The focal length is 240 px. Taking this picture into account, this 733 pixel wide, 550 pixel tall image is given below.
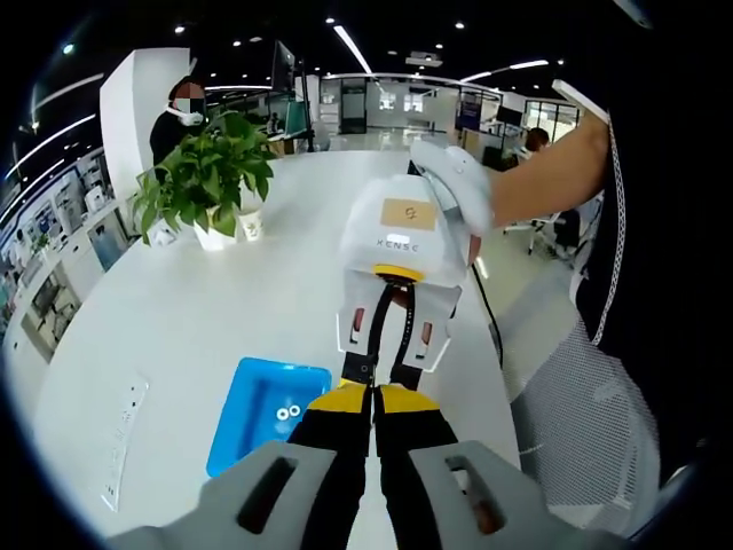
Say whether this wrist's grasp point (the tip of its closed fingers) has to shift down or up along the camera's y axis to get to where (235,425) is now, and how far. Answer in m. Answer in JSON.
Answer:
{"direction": "down", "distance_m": 0.122}

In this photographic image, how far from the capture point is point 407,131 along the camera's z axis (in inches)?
202.62

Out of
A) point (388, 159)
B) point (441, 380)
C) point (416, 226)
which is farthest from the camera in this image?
point (388, 159)

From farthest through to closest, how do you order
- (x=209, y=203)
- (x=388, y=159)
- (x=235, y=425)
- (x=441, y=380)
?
(x=388, y=159) > (x=209, y=203) > (x=441, y=380) > (x=235, y=425)

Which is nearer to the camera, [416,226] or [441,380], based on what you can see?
[416,226]

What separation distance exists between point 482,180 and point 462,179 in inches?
0.45

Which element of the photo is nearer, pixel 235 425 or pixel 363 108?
pixel 235 425

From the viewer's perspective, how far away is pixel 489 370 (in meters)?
0.307

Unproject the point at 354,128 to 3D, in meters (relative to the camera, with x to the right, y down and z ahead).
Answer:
(-0.410, -3.749, 5.315)

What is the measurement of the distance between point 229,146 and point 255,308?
37.6 centimetres

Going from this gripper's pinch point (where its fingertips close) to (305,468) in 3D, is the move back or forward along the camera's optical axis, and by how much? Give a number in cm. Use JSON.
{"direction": "back", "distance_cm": 7.0}

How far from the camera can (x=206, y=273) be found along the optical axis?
0.477 m

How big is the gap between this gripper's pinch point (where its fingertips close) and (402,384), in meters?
0.054

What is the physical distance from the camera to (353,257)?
0.122 m

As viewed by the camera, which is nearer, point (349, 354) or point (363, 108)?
point (349, 354)

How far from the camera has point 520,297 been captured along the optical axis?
33.1 centimetres

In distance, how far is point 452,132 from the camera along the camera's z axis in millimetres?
4862

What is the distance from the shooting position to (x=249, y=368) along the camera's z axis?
269 mm

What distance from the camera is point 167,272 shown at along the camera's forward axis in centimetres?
48.3

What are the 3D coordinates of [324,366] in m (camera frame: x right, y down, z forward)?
(-0.065, 0.126, 0.322)

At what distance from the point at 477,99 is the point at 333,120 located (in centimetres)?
359.6

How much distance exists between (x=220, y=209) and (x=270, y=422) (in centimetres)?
42.9

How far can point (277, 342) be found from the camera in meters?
0.350

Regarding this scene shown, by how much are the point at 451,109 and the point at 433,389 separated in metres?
6.225

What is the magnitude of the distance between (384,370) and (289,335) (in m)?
0.159

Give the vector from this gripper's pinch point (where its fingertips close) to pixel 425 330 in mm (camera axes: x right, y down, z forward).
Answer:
(35, -21, 48)

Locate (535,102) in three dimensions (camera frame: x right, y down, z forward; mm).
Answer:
(3859, -4078, 3528)
